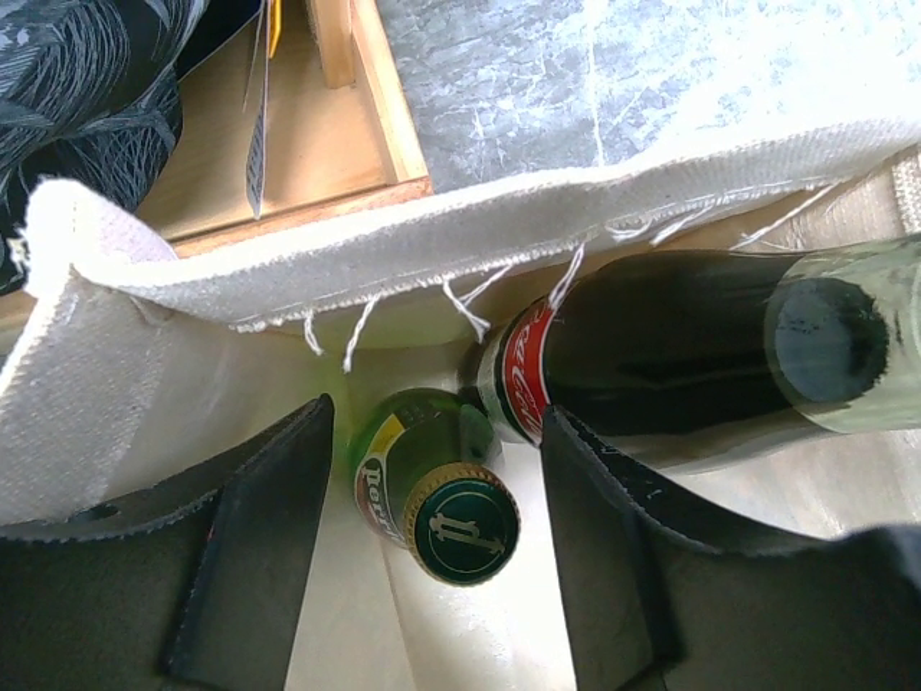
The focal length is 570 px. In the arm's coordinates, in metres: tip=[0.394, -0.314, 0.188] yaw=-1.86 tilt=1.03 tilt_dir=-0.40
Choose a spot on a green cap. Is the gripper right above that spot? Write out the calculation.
Green cap: pixel (462, 511)
Where the gripper would land: (416, 418)
Error right in the picture ≈ 0.005 m
Error up in the picture ≈ -0.023 m
Picture right, in the arm's axes = (cos(yaw), sin(yaw)) = (cos(-1.86), sin(-1.86)) = (-0.285, -0.958)
Picture up, in the arm's axes = (-sin(yaw), cos(yaw)) = (0.958, -0.285)
Move = error right * picture right + error up * picture up = 0.005 * (-0.285, -0.958) + (-0.023) * (0.958, -0.285) = (-0.023, 0.002) m
Target = tip + move = (0.394, -0.314) + (-0.023, 0.002) = (0.371, -0.312) m
Length of the move = sqrt((-0.023)^2 + 0.002^2) = 0.023 m
Lined up (within 0.02 m)? 0.023 >= 0.02, so no
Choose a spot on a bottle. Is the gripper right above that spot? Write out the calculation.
Bottle: pixel (429, 495)
Where the gripper would land: (416, 418)
Error right in the picture ≈ -0.004 m
Error up in the picture ≈ -0.019 m
Picture right, in the arm's axes = (cos(yaw), sin(yaw)) = (cos(-1.86), sin(-1.86)) = (-0.285, -0.958)
Picture up, in the arm's axes = (-sin(yaw), cos(yaw)) = (0.958, -0.285)
Move = error right * picture right + error up * picture up = -0.004 * (-0.285, -0.958) + (-0.019) * (0.958, -0.285) = (-0.017, 0.009) m
Target = tip + move = (0.394, -0.314) + (-0.017, 0.009) = (0.377, -0.305) m
Length of the move = sqrt((-0.017)^2 + 0.009^2) = 0.019 m
Lined up (within 0.02 m)? 0.019 < 0.02, so yes
